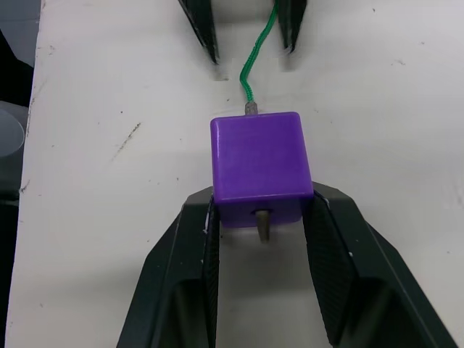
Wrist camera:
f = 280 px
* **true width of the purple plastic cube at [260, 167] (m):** 0.028
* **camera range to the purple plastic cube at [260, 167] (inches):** 3.2
